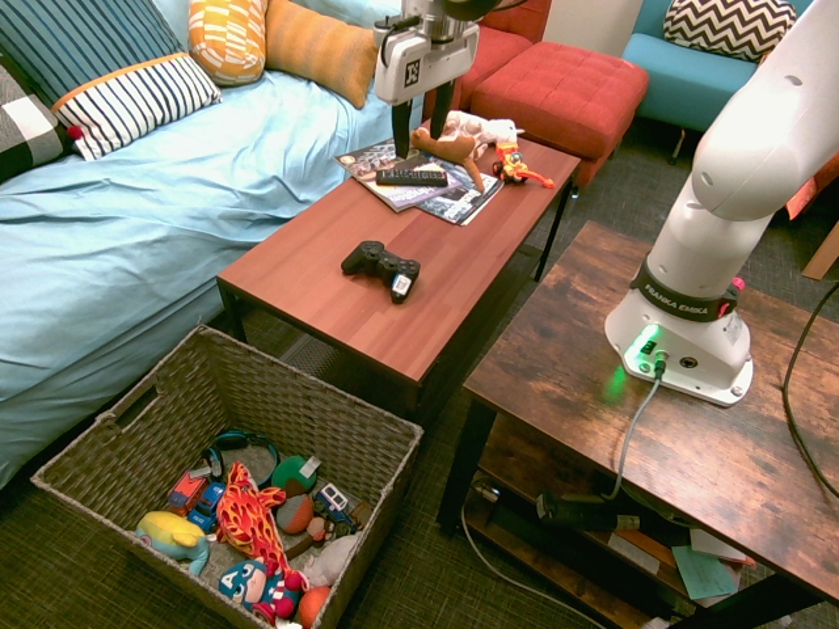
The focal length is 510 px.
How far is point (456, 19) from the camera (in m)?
0.56
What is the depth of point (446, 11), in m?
0.56
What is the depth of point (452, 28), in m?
0.66
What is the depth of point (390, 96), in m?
0.67
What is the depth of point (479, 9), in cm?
53.9
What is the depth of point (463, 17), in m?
0.56
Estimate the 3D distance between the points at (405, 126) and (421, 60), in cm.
8.9
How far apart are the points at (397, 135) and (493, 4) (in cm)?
25.9
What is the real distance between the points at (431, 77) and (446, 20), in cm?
8.3
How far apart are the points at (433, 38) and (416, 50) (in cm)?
3.4
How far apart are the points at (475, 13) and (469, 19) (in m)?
0.01
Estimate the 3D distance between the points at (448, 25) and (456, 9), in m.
0.12
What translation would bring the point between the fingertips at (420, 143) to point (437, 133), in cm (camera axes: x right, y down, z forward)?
2.8, -2.3, 1.8
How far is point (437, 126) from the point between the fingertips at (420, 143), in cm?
4.3
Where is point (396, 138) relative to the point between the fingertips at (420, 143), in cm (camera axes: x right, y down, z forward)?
-3.5, 0.7, -4.5
